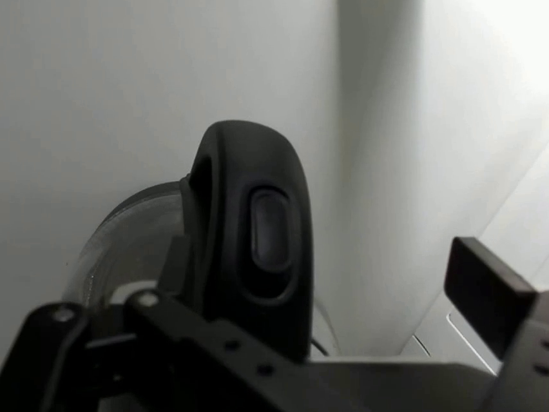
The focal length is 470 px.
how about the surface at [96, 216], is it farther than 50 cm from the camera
No.

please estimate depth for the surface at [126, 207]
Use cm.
32.0 cm.

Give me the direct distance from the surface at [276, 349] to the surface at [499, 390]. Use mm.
83 mm.

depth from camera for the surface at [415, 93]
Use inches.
14.4 in.

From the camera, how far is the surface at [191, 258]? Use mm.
147 mm.

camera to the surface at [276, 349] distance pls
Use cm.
15.4 cm.

